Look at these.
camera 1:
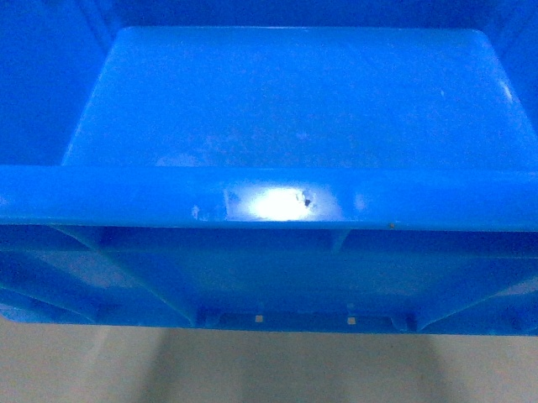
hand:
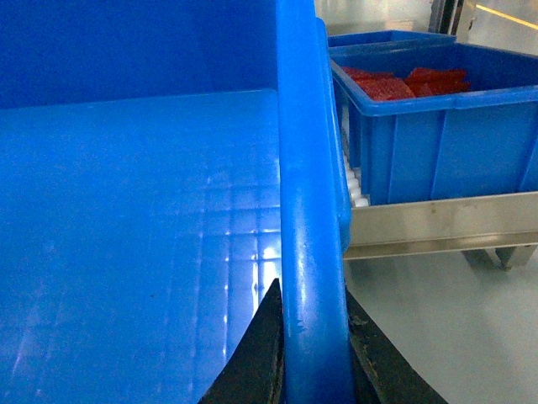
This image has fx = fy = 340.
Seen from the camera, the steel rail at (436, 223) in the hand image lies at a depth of five hundred forty-one millimetres.
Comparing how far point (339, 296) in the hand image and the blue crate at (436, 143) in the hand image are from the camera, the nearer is point (339, 296) in the hand image.
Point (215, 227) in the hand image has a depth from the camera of two hundred sixty-six millimetres.
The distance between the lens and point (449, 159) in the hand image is four hundred ninety millimetres.
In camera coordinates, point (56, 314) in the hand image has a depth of two hundred forty-five millimetres.
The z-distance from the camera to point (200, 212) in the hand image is two hundred seventy-three millimetres.
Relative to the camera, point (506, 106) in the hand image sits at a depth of four hundred thirty-nine millimetres.
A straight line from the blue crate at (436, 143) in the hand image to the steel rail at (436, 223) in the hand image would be one hundred thirty-eight millimetres long.
